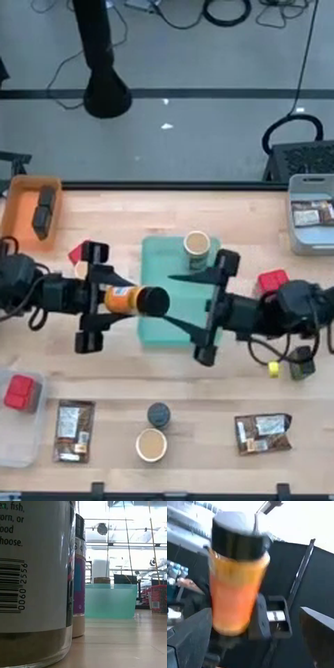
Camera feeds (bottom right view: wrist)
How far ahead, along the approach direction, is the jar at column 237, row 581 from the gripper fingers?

0.040 m

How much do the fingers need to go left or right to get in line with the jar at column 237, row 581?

0.011 m left

